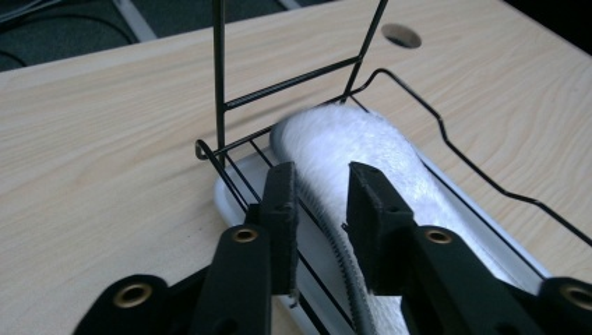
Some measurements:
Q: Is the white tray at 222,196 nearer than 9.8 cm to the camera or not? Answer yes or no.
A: No
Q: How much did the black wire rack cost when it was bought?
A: The photo can't tell us what the rack cost.
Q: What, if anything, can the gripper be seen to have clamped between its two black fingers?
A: The fingers are spread apart, and nothing can be clearly seen clamped between them.
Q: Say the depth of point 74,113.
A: 20.7 cm
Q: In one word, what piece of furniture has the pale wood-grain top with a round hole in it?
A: Desk
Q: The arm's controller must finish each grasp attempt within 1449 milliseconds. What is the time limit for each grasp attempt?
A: Each grasp attempt must finish within 1449 milliseconds.
